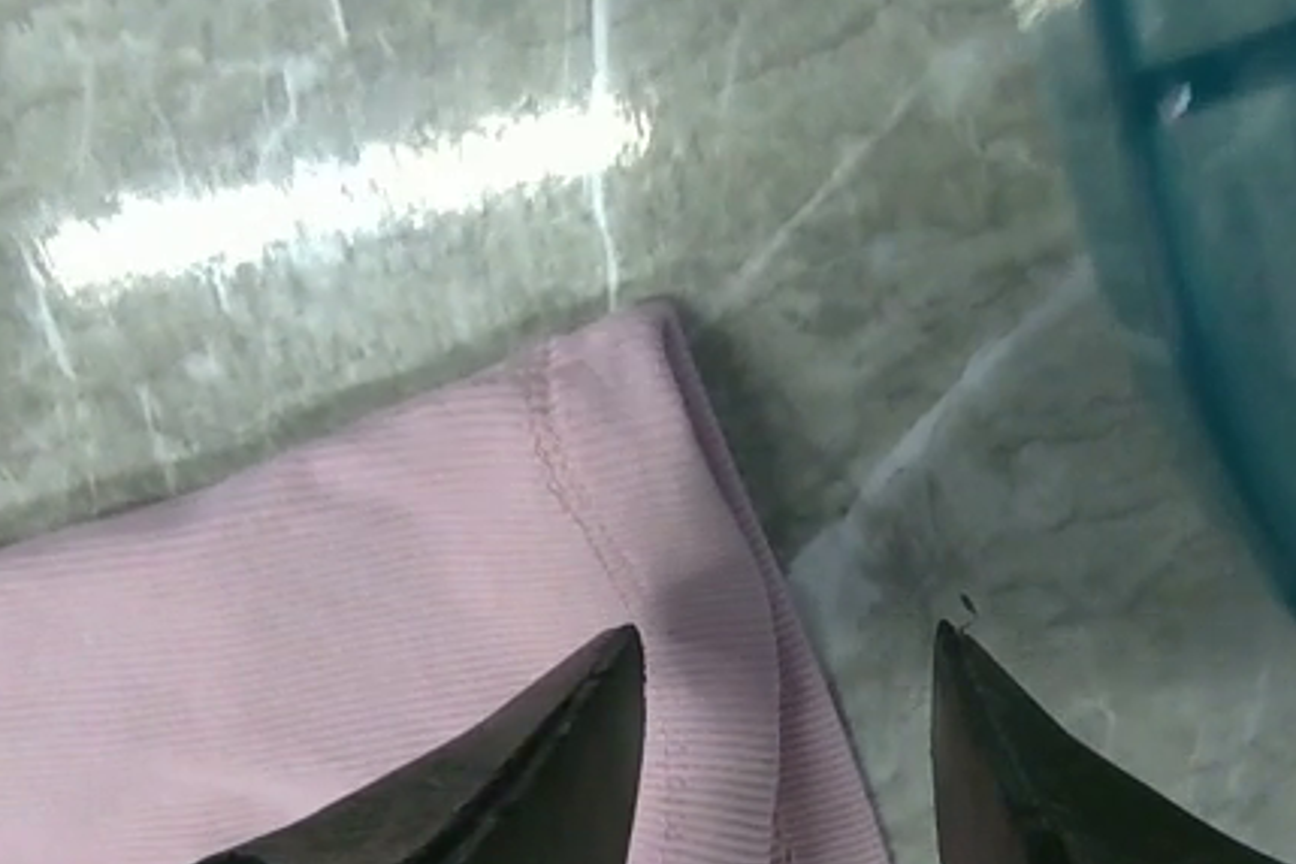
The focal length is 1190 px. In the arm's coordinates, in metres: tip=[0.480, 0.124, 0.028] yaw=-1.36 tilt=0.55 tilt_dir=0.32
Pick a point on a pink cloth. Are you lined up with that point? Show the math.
Pink cloth: pixel (92, 705)
Spot straight below the gripper: (790, 626)
Error right in the picture ≈ -0.101 m
Error up in the picture ≈ -0.015 m
Picture right, in the arm's axes = (cos(yaw), sin(yaw)) = (cos(-1.36), sin(-1.36)) = (0.209, -0.978)
Picture up, in the arm's axes = (-sin(yaw), cos(yaw)) = (0.978, 0.209)
Move = error right × picture right + error up × picture up = -0.101 × (0.209, -0.978) + (-0.015) × (0.978, 0.209) = (-0.036, 0.096) m
New position = tip + move = (0.480, 0.124) + (-0.036, 0.096) = (0.444, 0.220) m
Length of the move = √((-0.036)² + 0.096²) = 0.103 m
Lined up (within 0.02 m)? 0.103 ≥ 0.02, so no
